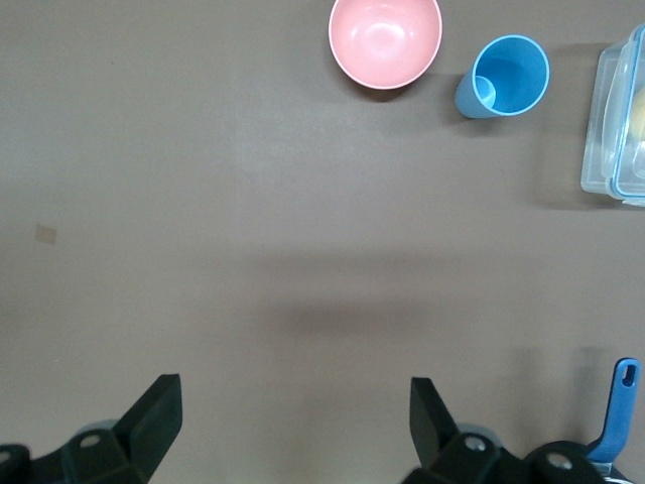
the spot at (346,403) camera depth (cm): 59.3
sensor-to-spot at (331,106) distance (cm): 52.5
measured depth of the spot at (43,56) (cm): 52.2
